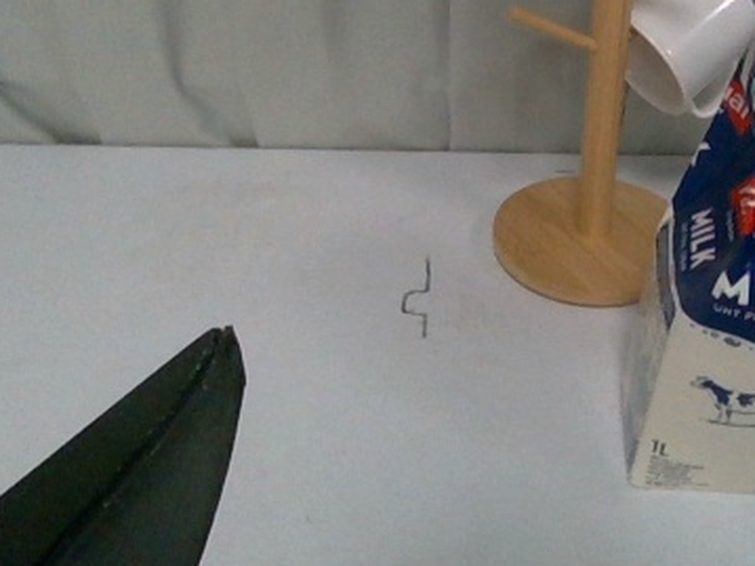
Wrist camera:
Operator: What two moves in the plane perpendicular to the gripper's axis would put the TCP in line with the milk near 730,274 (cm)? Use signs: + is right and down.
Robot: (7.8, 11.9)
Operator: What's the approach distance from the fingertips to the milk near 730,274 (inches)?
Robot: 6.5
